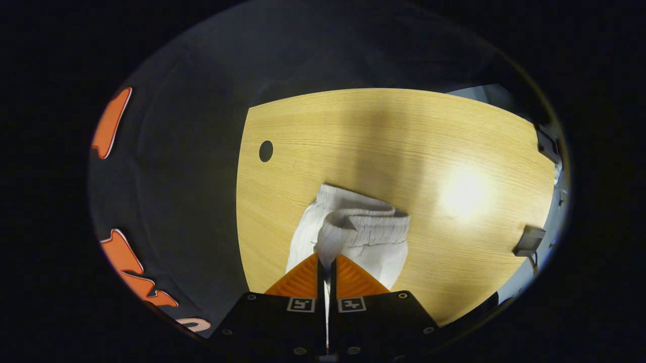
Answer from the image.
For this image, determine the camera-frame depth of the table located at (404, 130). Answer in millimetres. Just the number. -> 202
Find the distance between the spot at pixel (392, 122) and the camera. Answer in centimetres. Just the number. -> 21.1
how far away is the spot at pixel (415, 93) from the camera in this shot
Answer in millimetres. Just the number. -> 184
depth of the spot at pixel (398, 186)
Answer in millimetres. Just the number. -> 211
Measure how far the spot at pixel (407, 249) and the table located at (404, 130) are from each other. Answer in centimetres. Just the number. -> 19.7
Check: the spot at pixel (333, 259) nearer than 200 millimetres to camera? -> Yes.
